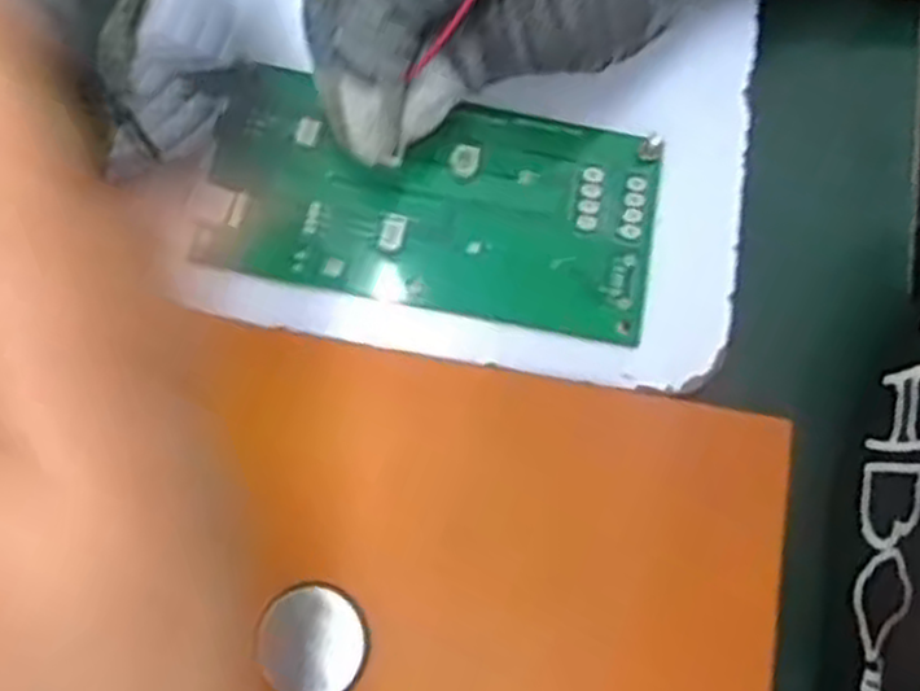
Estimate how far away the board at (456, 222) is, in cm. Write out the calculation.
Edge pixels: (209, 165), (652, 245)
Actual span ≈ 13.6 cm
Apparent span = sqrt((652 - 209)^2 + (245 - 165)^2) = 450 px
Focal length ≈ 1010 px
Depth = focal length * actual span / apparent span = 1010 * 13.6 / 450 = 30.5 cm
